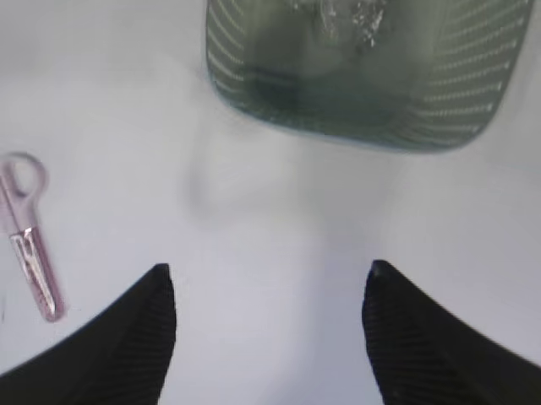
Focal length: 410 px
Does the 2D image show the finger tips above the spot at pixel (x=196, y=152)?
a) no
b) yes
a)
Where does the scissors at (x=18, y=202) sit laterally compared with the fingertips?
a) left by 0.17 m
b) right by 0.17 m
a)
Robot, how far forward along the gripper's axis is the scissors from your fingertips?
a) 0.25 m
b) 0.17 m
b)
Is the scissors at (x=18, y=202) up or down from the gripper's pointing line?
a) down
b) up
a)
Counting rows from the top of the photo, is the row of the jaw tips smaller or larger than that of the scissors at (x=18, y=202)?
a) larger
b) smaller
a)
